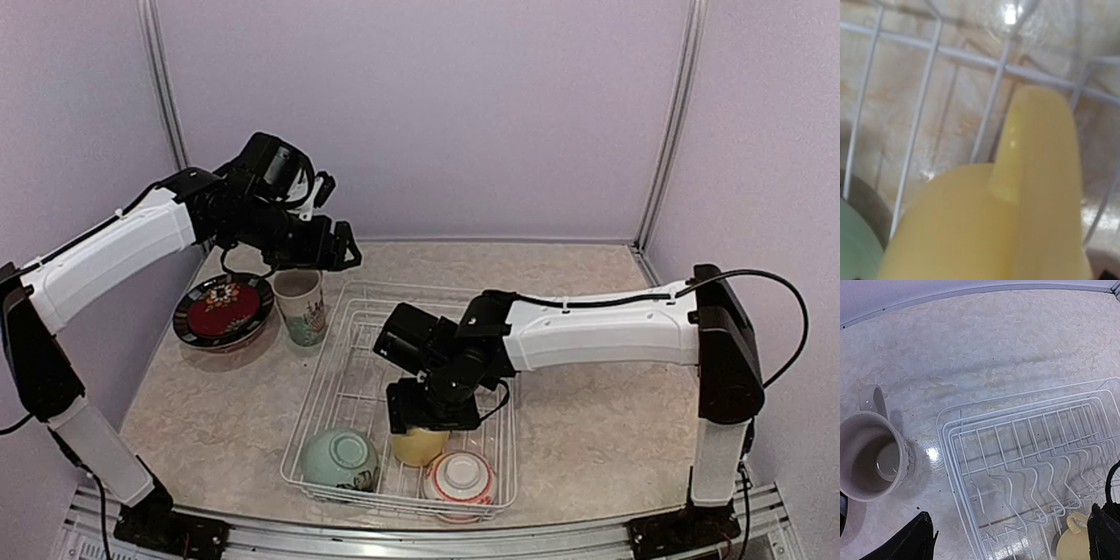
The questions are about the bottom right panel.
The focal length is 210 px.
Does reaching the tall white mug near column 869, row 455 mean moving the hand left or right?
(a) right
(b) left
b
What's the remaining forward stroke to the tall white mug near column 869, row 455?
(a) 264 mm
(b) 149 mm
b
